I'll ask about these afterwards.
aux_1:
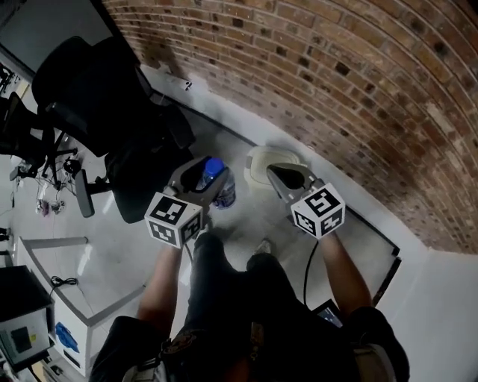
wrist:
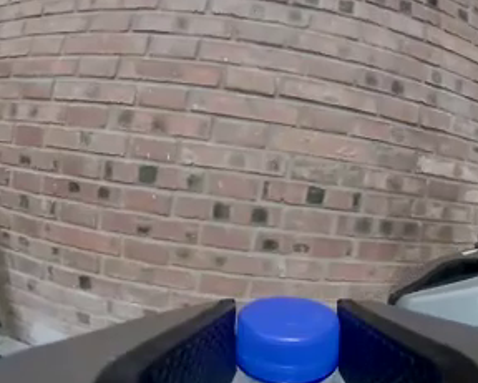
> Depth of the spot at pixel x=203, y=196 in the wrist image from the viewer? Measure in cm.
It's roughly 55.5 cm from the lens.
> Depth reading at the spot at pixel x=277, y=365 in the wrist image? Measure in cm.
Close to 7.8 cm.
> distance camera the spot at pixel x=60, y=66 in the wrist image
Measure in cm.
53.8 cm.
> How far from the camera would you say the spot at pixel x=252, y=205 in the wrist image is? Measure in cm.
55.1 cm, roughly.
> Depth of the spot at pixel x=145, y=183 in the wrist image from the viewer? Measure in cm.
Its depth is about 55.8 cm.
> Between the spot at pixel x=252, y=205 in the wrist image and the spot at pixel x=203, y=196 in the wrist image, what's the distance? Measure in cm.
11.0 cm
